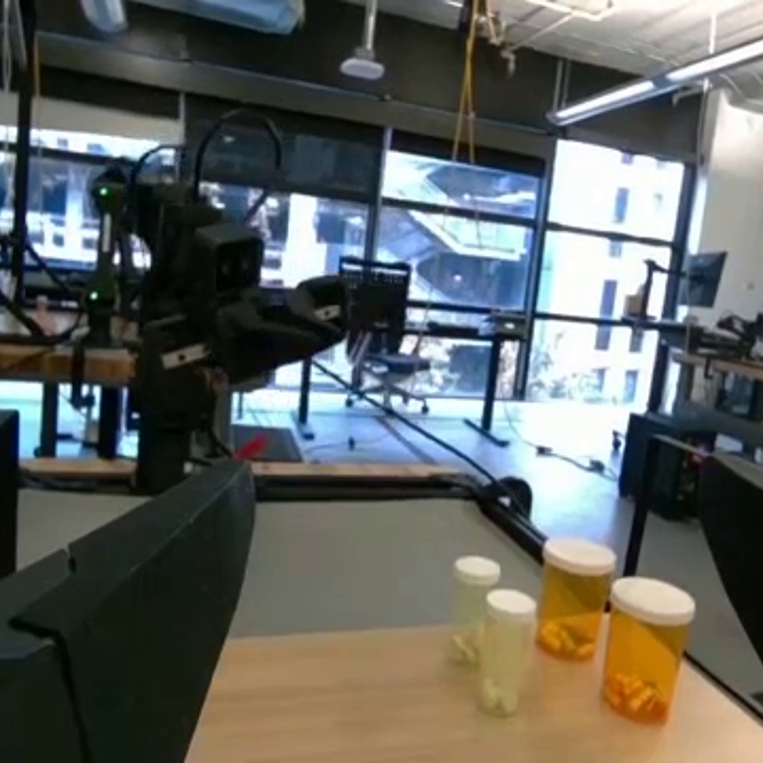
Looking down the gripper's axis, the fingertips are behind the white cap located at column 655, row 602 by 21.7 cm.
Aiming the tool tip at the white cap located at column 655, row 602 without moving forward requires 11.4 cm to the right and 19.3 cm down.
